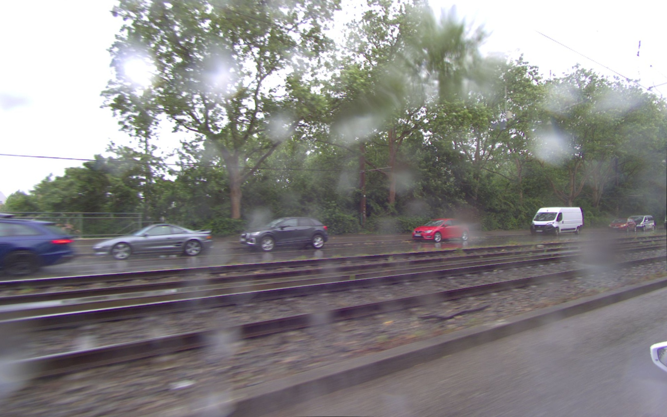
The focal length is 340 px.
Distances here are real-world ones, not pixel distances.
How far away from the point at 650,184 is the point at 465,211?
5760 centimetres

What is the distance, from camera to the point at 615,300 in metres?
6.00

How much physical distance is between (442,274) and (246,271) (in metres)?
4.65

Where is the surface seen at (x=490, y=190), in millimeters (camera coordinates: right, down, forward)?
(14567, -1888, 32187)

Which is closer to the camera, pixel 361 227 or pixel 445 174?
pixel 361 227

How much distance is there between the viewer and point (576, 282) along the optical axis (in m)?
7.16

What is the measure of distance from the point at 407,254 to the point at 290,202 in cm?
1336

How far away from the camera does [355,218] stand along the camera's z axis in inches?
1007

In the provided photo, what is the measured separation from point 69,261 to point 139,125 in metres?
14.1

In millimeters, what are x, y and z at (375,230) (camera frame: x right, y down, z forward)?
(2993, 1438, 26250)

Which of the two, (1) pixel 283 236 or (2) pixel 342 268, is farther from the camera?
(1) pixel 283 236

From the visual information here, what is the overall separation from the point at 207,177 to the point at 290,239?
281 inches

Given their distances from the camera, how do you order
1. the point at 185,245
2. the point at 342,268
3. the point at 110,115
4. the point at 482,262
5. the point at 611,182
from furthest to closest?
the point at 611,182 > the point at 110,115 > the point at 185,245 > the point at 482,262 > the point at 342,268

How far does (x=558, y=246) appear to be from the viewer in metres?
14.1

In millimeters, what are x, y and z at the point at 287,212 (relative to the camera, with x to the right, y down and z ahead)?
(-3169, 91, 22503)

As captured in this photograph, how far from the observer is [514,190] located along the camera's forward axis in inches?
1537

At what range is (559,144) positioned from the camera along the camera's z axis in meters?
35.2

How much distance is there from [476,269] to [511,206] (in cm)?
3074

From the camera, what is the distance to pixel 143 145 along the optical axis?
21.1 meters

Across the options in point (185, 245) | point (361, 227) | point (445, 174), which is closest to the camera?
point (185, 245)

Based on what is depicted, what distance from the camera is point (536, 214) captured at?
31630 millimetres

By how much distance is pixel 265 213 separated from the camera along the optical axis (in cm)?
2194

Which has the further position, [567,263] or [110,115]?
[110,115]
